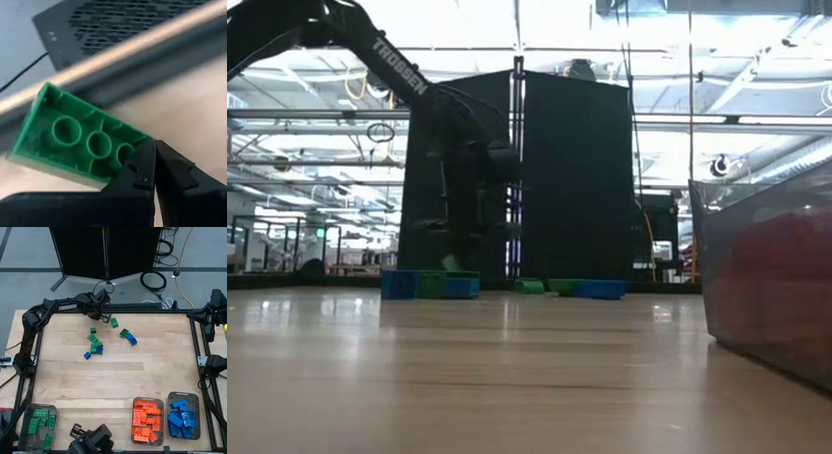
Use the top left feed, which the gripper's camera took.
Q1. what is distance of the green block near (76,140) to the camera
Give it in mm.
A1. 93 mm from the camera.

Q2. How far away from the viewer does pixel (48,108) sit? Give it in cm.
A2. 9.9 cm from the camera.

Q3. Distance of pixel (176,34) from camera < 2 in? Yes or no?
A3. No

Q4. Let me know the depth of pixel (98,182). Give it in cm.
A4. Somewhere near 10.3 cm.

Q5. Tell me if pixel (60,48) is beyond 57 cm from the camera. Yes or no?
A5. No

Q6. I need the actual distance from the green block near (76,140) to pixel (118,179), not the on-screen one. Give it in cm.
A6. ~3.5 cm

